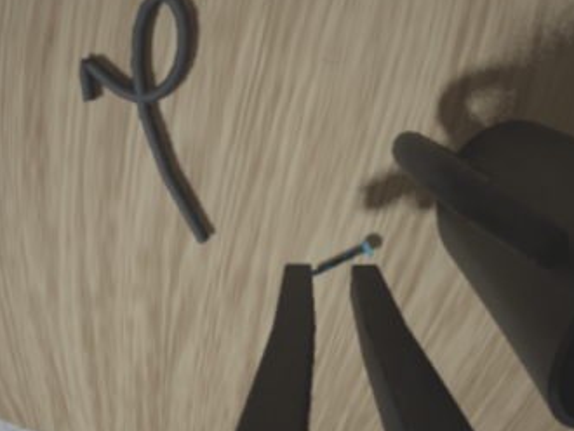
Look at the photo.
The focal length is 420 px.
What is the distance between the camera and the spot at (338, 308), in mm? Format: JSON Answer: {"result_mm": 169}
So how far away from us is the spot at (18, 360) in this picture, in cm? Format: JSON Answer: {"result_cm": 18.6}
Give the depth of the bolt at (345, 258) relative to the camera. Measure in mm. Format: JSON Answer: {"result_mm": 155}
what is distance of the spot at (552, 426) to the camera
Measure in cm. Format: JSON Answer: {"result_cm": 20.5}
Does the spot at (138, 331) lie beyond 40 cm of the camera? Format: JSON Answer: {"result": false}
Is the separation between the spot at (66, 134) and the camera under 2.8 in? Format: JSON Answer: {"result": false}
